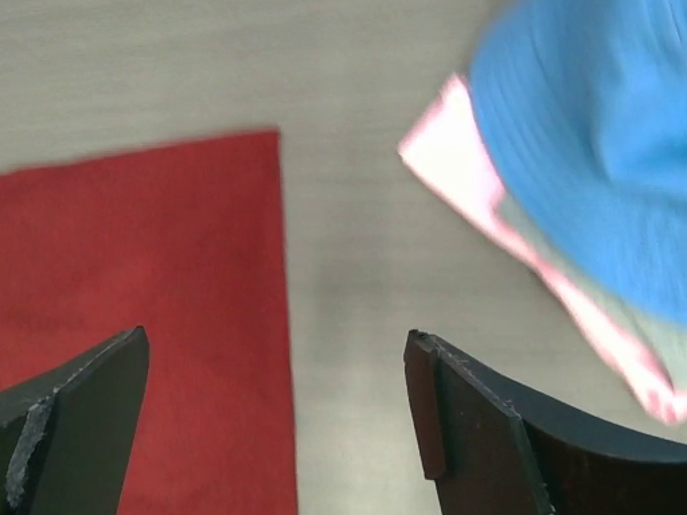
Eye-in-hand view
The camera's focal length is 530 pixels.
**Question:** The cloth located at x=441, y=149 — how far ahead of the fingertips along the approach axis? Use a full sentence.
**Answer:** In the pointing direction, the distance still to close between the jaws and the cloth located at x=441, y=149 is 0.180 meters.

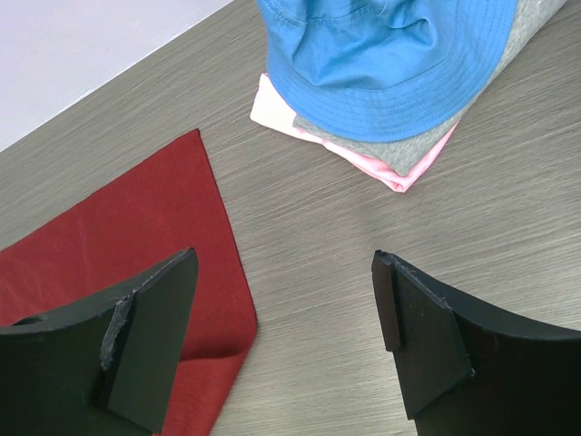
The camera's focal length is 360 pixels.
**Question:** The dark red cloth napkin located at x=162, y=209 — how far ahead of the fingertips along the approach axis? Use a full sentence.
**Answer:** In the pointing direction, the distance still to close between the jaws and the dark red cloth napkin located at x=162, y=209 is 0.234 meters.

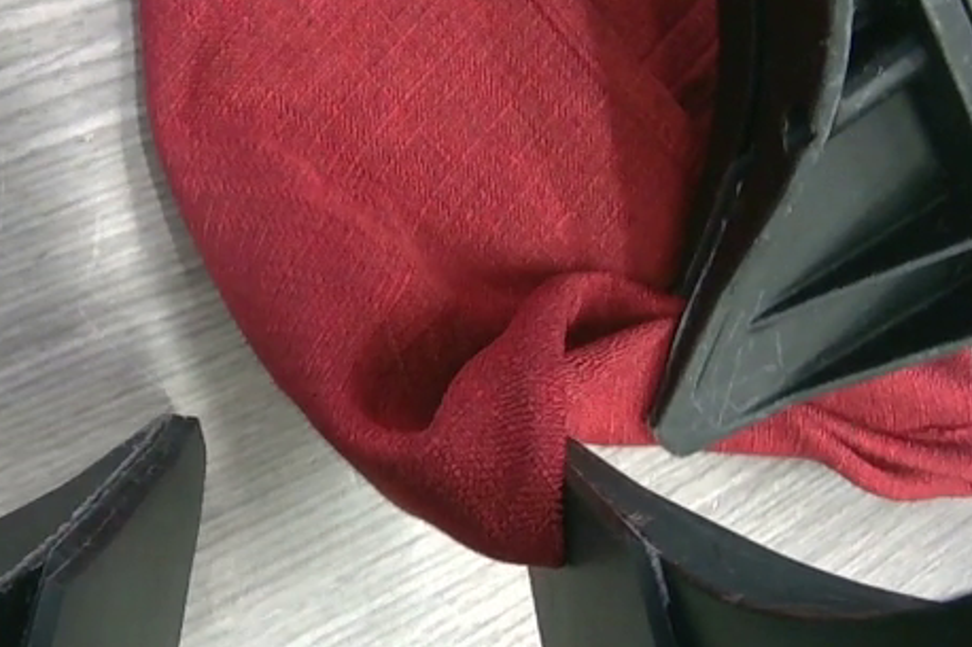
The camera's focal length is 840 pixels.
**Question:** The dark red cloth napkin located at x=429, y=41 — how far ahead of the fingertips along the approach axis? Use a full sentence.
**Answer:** In the pointing direction, the distance still to close between the jaws and the dark red cloth napkin located at x=429, y=41 is 0.078 meters.

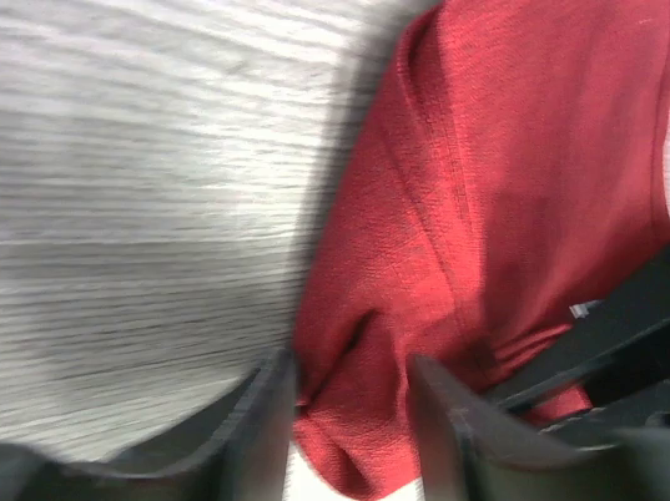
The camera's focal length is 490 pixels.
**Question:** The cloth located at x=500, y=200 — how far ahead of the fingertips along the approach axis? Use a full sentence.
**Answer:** In the pointing direction, the distance still to close between the jaws and the cloth located at x=500, y=200 is 0.067 meters.

